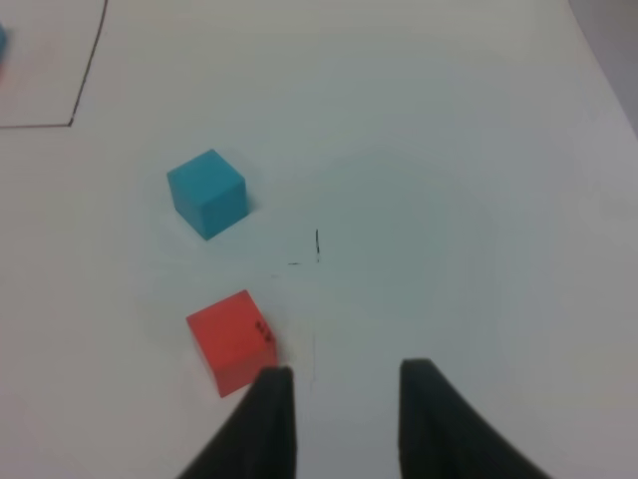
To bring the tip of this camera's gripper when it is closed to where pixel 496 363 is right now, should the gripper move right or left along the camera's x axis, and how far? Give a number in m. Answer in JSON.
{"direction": "right", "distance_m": 0.111}

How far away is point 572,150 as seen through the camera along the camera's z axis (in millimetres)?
521

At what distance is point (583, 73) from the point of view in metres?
0.588

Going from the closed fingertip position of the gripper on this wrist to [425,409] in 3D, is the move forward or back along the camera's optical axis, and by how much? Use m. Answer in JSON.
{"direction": "back", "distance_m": 0.025}

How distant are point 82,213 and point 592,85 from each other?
46.7cm

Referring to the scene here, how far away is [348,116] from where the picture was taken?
0.535 meters

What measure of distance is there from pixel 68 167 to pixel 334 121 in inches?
8.70

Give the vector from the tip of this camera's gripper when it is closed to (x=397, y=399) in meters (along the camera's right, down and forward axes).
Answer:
(0.044, 0.068, 0.255)

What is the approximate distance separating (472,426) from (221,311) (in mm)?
286

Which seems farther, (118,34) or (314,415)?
(118,34)

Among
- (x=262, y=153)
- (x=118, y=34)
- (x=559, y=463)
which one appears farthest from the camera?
(x=118, y=34)

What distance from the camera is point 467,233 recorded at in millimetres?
460

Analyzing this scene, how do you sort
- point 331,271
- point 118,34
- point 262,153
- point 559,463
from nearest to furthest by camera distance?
point 559,463, point 331,271, point 262,153, point 118,34

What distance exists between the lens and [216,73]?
56.2cm

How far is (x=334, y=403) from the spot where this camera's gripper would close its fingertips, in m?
0.262

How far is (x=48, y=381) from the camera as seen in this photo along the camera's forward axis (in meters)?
0.373

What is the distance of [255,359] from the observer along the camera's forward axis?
0.358 m

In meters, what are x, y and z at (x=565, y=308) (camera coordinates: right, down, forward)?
(0.169, 0.047, 0.422)

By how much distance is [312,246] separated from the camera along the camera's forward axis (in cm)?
44.5

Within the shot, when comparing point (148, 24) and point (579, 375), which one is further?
point (148, 24)

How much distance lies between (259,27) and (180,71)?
101mm

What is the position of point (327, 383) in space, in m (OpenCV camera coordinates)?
(0.004, 0.090, 0.380)

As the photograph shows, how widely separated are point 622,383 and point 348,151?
10.40 inches

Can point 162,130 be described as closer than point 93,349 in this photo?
No

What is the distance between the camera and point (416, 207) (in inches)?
18.65

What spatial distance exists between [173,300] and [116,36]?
0.312 metres

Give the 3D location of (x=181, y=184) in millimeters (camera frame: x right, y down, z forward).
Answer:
(-97, -39, 422)
